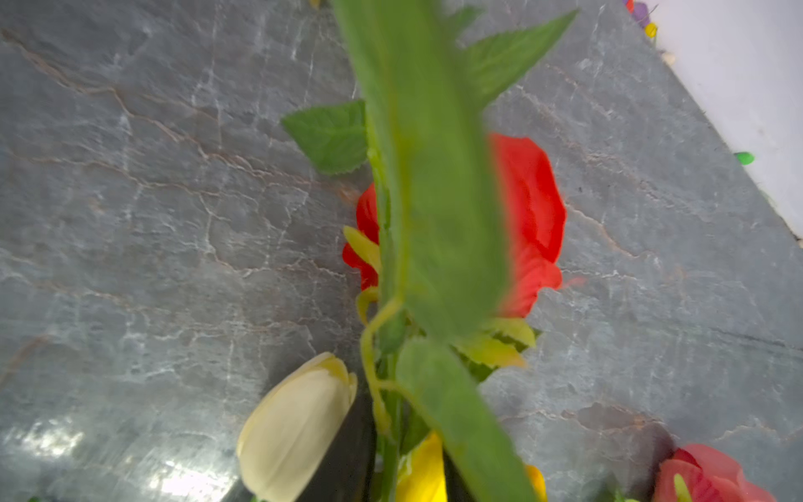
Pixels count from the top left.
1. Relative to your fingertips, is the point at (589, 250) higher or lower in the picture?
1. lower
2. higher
2
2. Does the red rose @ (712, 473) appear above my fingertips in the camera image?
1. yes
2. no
2
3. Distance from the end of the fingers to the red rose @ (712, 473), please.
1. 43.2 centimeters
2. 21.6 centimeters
2
